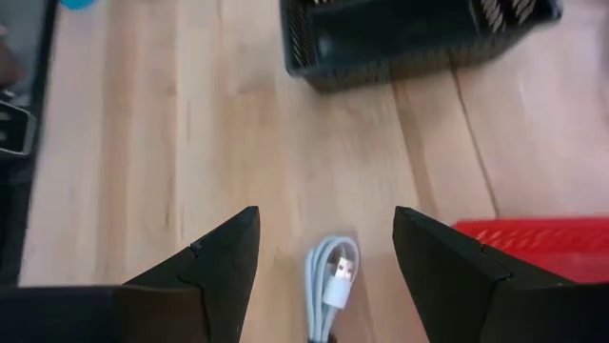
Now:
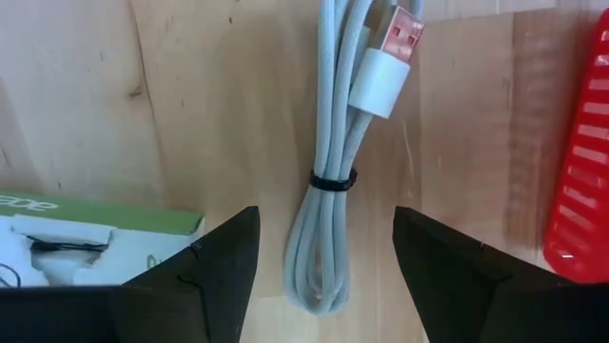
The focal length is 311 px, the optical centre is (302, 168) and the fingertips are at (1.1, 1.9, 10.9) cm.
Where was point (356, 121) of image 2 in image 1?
[327, 311]
